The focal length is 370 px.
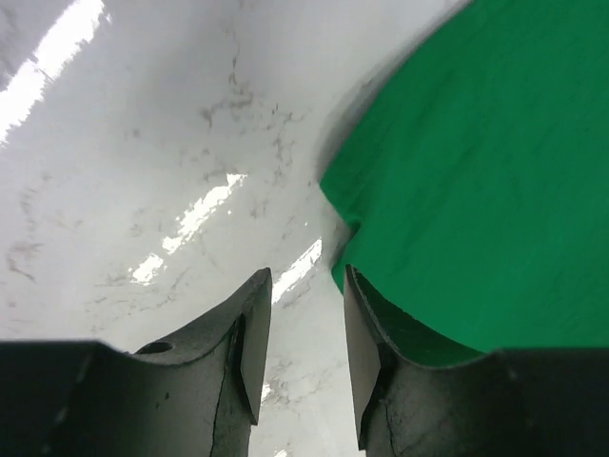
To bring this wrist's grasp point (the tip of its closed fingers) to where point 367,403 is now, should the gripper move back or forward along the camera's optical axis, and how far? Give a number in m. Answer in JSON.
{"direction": "back", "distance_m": 0.067}

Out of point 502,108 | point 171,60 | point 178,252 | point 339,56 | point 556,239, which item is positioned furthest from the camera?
point 556,239

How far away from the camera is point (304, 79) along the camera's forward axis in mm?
170

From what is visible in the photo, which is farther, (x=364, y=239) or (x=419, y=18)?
(x=364, y=239)

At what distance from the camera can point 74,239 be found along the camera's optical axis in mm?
169

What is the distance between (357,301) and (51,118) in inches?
5.33

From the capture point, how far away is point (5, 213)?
0.154 meters

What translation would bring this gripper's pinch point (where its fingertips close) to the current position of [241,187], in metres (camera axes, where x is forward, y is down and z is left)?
(0.036, -0.040, 0.032)

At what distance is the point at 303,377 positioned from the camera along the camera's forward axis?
0.277m

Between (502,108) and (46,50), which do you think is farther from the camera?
(502,108)

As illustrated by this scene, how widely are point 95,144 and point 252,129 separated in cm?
6.6

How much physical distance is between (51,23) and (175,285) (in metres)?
0.125

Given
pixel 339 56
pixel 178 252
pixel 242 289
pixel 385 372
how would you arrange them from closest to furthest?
pixel 385 372 → pixel 242 289 → pixel 339 56 → pixel 178 252

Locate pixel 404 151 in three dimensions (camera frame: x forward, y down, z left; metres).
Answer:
(0.205, -0.043, -0.052)

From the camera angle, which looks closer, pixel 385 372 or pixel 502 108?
pixel 385 372

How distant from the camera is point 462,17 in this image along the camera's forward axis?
180 millimetres

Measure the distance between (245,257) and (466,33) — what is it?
0.162m

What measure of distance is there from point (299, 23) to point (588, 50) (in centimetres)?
18.0

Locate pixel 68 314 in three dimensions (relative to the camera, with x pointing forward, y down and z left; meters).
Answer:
(0.186, 0.043, 0.122)

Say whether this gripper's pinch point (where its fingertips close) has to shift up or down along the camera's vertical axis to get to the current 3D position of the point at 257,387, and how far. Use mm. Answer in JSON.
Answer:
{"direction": "down", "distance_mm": 27}

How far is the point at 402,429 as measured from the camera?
2.42 inches

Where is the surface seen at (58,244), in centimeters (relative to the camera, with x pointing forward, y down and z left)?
(16.7, 0.6, 11.4)

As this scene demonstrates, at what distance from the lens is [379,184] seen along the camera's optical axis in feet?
0.686

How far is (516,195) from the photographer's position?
256mm

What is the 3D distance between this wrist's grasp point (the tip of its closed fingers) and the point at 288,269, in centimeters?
7.4

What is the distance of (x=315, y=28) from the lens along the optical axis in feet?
0.527

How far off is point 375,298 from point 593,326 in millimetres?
423
